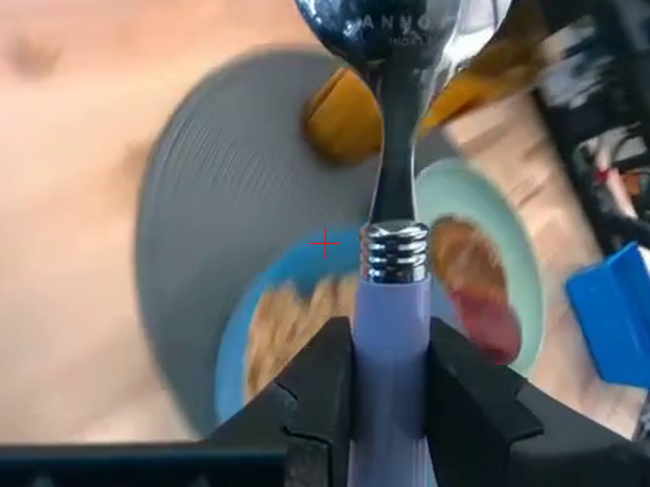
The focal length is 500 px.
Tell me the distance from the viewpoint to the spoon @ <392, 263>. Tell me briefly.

Depth: 0.08m.

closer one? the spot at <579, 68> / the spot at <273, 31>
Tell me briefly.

the spot at <273, 31>

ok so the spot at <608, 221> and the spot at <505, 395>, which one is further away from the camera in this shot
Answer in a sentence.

The spot at <608, 221> is farther.

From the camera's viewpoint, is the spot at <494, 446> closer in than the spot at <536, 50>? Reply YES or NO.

YES

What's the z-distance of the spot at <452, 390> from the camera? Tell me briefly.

About 0.08m from the camera.

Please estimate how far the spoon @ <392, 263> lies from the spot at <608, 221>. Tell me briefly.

~0.70m

